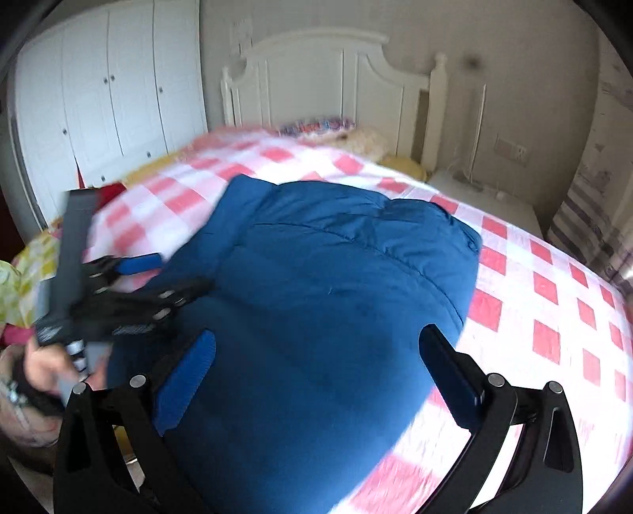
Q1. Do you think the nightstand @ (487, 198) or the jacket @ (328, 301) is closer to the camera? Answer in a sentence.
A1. From the camera's viewpoint, the closer of the nightstand @ (487, 198) and the jacket @ (328, 301) is the jacket.

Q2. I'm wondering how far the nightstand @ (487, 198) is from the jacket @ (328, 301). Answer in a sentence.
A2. A straight line from the jacket @ (328, 301) to the nightstand @ (487, 198) would be 95.1 centimeters long.

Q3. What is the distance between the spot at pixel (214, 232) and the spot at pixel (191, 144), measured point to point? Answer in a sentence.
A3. The spot at pixel (214, 232) and the spot at pixel (191, 144) sit about 147.5 centimeters from each other.

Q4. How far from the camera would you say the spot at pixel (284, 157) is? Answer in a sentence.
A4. Relative to the camera, the spot at pixel (284, 157) sits at a depth of 47.5 centimeters.

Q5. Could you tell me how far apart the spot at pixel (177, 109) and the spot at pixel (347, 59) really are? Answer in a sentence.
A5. The Euclidean distance from the spot at pixel (177, 109) to the spot at pixel (347, 59) measures 140.1 centimeters.

